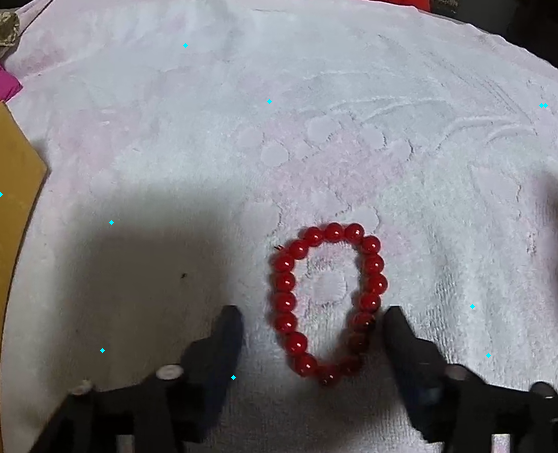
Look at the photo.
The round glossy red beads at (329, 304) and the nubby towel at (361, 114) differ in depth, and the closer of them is the round glossy red beads.
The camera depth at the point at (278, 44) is 26 centimeters.
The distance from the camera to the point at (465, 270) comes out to 13 centimeters.
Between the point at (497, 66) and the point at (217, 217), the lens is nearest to the point at (217, 217).
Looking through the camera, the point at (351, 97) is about 21 centimeters away.
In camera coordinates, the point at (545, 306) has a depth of 12 centimeters.
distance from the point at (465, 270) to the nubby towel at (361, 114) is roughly 12 centimeters
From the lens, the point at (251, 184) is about 16 centimeters away.
